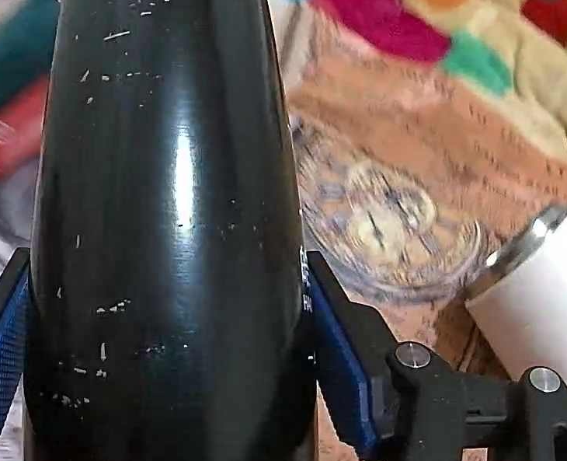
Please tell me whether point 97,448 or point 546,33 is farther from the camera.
Point 546,33.
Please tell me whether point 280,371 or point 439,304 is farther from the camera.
Point 439,304.
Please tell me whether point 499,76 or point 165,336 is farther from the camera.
Point 499,76.
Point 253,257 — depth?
Around 9.0cm.
